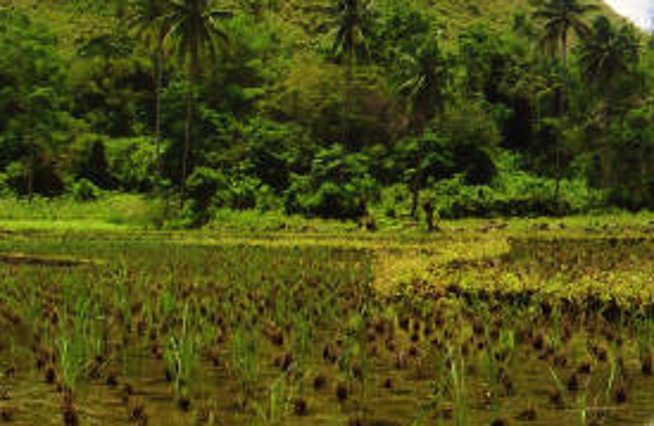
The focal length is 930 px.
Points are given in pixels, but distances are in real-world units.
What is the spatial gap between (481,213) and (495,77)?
70.8 feet

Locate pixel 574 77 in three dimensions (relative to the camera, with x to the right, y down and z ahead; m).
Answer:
(16.10, -8.97, 63.90)

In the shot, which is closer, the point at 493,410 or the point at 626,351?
the point at 493,410

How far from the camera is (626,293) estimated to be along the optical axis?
13595mm

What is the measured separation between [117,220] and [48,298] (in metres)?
30.2

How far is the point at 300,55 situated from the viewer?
7247 centimetres

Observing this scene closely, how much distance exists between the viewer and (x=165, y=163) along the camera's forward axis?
2192 inches

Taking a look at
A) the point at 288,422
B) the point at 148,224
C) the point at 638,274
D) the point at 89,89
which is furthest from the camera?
the point at 89,89

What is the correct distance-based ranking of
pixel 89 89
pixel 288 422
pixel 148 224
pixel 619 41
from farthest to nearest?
pixel 89 89
pixel 619 41
pixel 148 224
pixel 288 422

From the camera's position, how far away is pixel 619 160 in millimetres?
52341

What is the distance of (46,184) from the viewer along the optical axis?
187 feet

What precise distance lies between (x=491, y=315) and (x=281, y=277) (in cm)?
609

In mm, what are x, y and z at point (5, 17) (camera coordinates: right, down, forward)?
(-25898, -15798, 72553)

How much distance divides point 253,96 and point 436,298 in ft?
168

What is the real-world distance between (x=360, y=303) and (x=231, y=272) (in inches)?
221

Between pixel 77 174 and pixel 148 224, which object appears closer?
pixel 148 224

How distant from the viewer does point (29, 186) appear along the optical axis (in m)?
54.1

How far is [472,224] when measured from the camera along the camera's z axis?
138ft

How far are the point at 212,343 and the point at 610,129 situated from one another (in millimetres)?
46011

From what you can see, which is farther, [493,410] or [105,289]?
[105,289]

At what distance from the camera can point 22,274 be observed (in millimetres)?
18886

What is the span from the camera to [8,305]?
14.1 m

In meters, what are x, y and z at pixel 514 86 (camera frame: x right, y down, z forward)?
(12.75, -8.71, 66.21)
